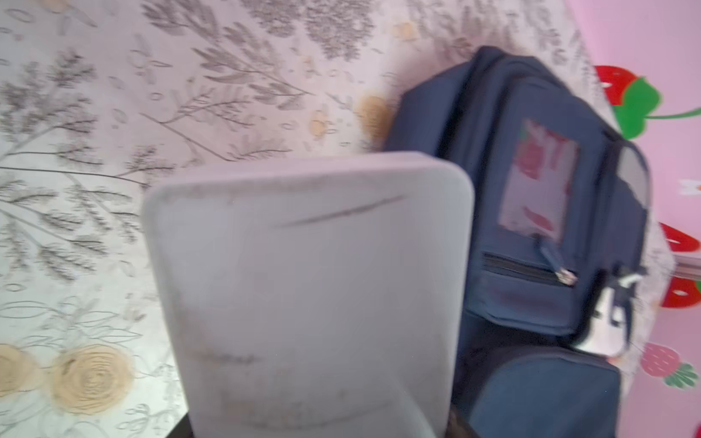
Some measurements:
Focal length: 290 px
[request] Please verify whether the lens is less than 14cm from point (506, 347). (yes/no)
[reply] No.
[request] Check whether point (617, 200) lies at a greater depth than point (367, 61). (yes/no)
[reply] Yes.
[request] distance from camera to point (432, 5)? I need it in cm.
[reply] 24.6
